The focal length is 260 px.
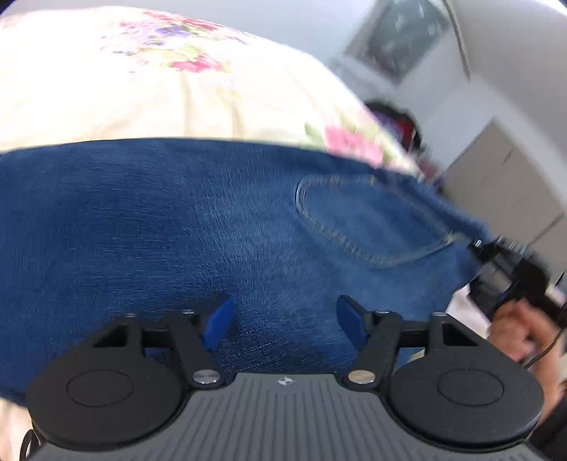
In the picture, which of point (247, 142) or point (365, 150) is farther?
point (365, 150)

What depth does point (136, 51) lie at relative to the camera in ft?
1.13

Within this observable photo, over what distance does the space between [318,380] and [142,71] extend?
0.45 m

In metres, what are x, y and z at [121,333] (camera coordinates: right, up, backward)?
(-0.059, -0.035, -0.079)

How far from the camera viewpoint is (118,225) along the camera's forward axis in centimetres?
17.1

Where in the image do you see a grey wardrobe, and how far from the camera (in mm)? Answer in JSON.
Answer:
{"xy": [503, 184], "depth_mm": 2026}

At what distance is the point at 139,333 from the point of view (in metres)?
0.08

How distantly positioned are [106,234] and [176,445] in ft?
0.56

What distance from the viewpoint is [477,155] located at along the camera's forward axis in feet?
7.52

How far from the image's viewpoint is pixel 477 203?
7.584 ft

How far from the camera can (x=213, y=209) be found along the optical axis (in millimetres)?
222

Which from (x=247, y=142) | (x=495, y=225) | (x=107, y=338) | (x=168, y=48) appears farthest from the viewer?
(x=495, y=225)

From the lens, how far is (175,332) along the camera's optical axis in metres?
0.08

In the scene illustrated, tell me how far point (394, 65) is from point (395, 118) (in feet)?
1.96

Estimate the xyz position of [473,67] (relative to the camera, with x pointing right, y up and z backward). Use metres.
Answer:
(2.334, 2.084, -2.078)

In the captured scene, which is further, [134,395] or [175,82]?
[175,82]

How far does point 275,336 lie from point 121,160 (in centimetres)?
20.3

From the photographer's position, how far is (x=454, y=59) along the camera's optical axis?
81.59 inches
